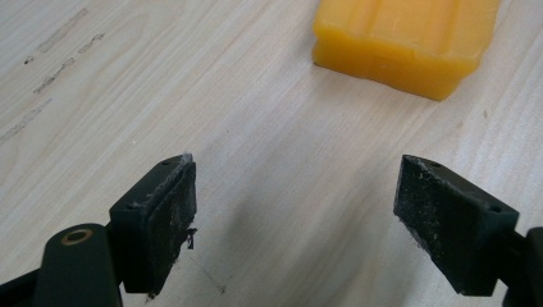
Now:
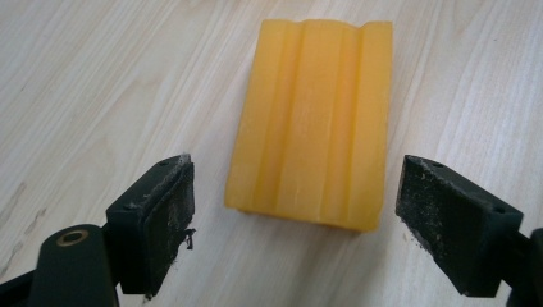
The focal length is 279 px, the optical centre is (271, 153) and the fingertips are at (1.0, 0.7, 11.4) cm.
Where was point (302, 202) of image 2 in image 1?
[402, 27]
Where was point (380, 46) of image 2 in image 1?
out of view
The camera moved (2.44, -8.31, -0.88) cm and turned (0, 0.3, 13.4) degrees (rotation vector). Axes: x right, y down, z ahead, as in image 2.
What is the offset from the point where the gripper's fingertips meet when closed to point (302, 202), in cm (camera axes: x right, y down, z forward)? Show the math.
Match in image 1: (402, 27)
Lens distortion: small
Without the rotation = (402, 27) rotated by (0, -0.3, -13.4) degrees = (368, 1)
Disparity in y = 1 − 202 = -201 px
Pixels from centre = 1 − 153 = -152 px
Depth = (focal length × move down − pixels from centre × move ahead) / disparity = (279 × (-8.31) − (-152) × (-0.88)) / (-201) = (-2318.49 − 133.76) / (-201) = -2452.25 / (-201) = 12.2 cm
Right of the camera = (x − centre x) × depth / focal length = (302 − 271) × 12.2 / 279 = 1.4 cm
Down from the camera = (y − centre y) × depth / focal length = (202 − 153) × 12.2 / 279 = 2.1 cm
Offset = (right, down, depth) − fingertips = (1.4, 2.1, 12.2) − (1.0, 0.7, 11.4) = (0.4, 1.4, 0.8) cm
Is that point where the fingertips would close? maybe
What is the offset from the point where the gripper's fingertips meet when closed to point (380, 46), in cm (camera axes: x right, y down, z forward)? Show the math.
Match in image 1: out of view, so can't triangulate
Depth ≈ 13.7 cm
Right of the camera = (x − centre x) × depth / focal length = (380 − 271) × 13.7 / 279 = 5.4 cm
Down from the camera = (y − centre y) × depth / focal length = (46 − 153) × 13.7 / 279 = -5.3 cm
Offset = (right, down, depth) − fingertips = (5.4, -5.3, 13.7) − (1.0, 0.7, 11.4) = (4.4, -6.0, 2.3) cm
Is that point where the fingertips would close? no
